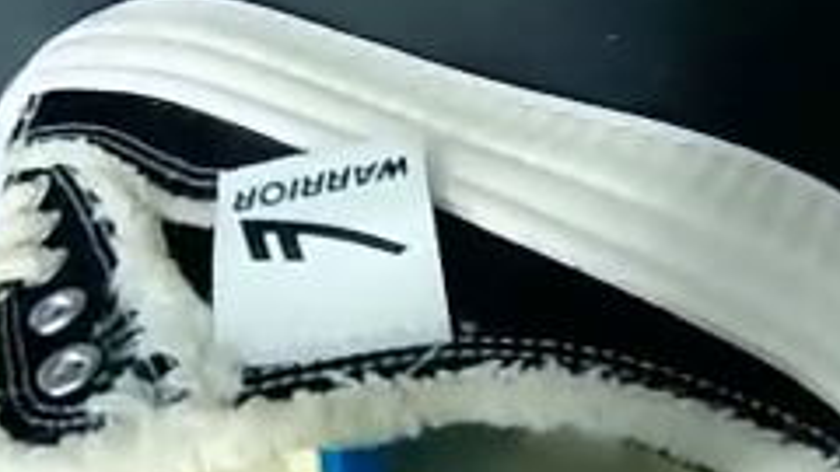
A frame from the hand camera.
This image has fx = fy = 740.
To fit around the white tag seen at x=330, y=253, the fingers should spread 3.2 cm.
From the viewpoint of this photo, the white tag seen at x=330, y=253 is 10.4 cm away.
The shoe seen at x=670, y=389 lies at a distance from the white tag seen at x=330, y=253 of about 5.0 cm.
